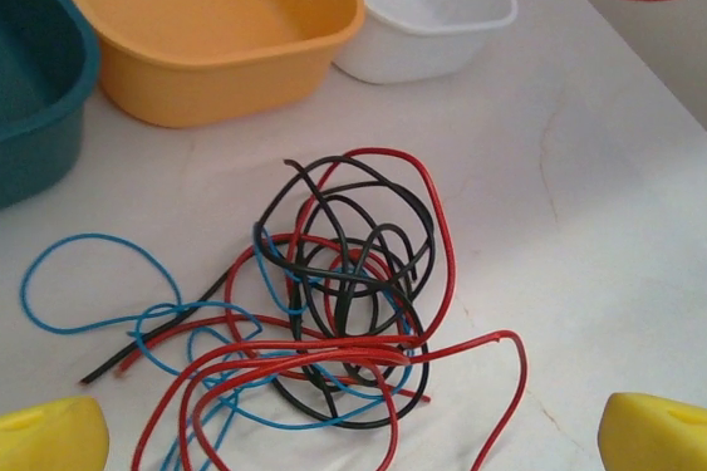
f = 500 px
Input: From the middle of the image, which direction, right or left, should a sideways sweep go so that it meets the orange tub at x=219, y=27 on its way to the border?
Output: Left.
Input: Measuring x from the photo's centre, increasing to the right, is the teal bin at x=20, y=52's horizontal error positive or negative?
Output: Negative.
Input: Would taping a card over the left half of the image leave the teal bin at x=20, y=52 mostly uncovered?
Output: No.
